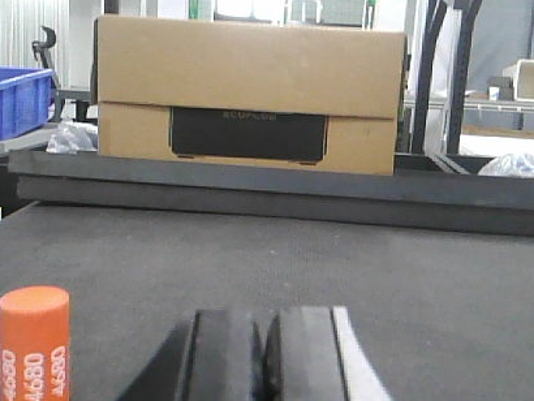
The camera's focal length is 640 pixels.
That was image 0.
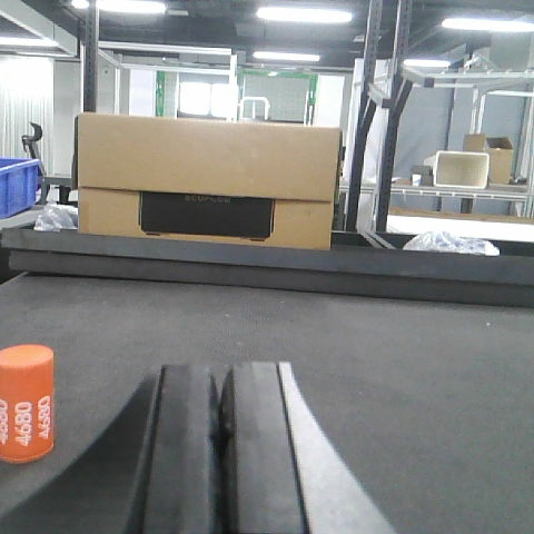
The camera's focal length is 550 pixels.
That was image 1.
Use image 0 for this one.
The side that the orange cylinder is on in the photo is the left.
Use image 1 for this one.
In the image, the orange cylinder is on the left.
